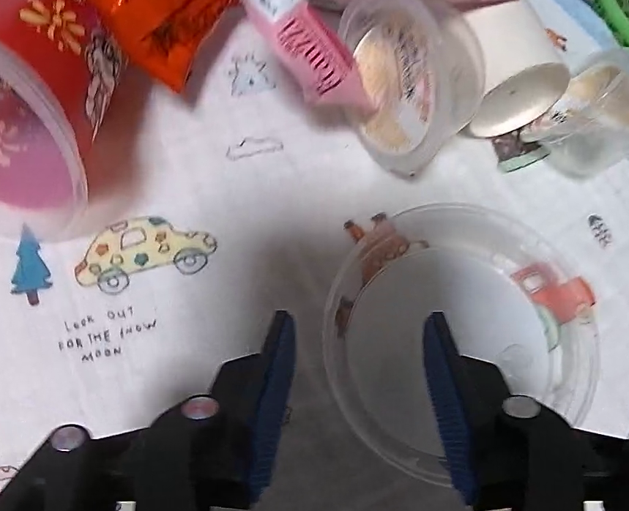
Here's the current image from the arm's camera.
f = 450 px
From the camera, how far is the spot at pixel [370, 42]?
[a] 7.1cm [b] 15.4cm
[b]
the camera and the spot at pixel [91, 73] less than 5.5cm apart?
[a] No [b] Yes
[a]
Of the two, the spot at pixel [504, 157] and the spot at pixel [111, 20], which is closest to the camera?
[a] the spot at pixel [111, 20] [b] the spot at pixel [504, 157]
[a]
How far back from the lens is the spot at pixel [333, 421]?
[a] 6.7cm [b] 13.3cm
[b]
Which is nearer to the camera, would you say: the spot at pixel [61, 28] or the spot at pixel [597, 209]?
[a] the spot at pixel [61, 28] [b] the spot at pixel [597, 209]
[a]
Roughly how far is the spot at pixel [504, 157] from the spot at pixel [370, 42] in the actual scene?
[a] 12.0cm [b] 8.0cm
[b]
